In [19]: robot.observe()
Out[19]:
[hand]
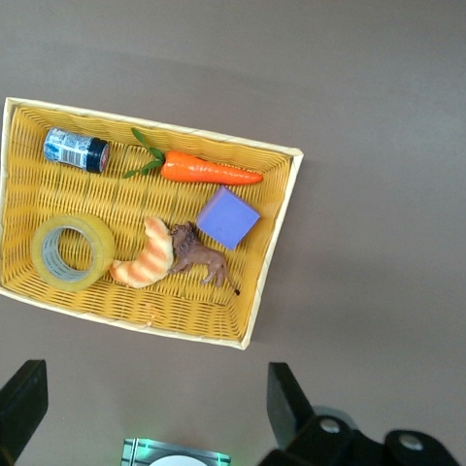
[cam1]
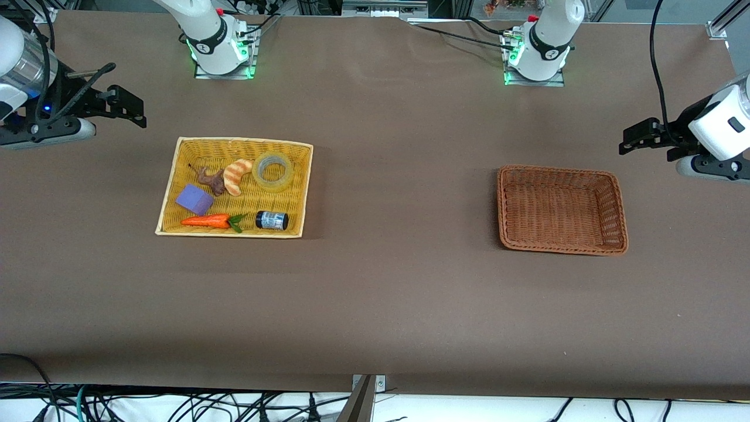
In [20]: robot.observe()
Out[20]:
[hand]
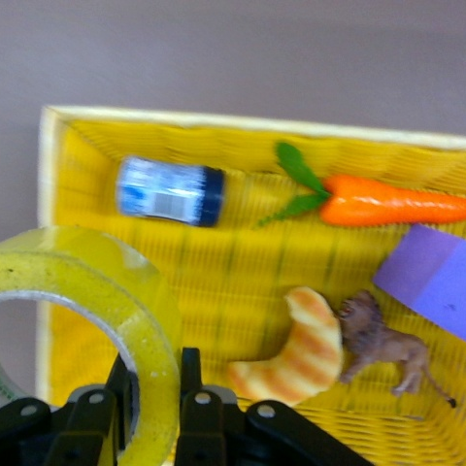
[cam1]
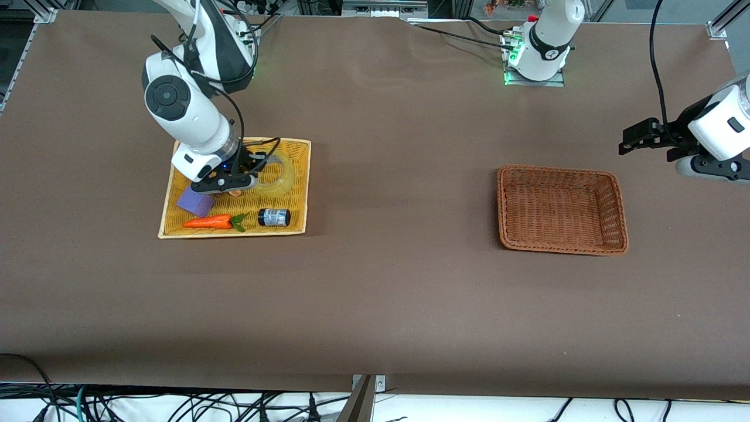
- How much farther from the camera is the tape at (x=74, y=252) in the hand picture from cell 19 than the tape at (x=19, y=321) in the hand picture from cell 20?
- 0.229 m
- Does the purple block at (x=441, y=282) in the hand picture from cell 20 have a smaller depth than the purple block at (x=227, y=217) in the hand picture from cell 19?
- yep
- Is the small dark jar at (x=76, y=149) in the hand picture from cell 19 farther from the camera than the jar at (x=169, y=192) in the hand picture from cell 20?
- yep
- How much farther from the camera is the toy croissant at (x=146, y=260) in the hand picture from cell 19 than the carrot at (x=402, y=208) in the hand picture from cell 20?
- 0.264 m
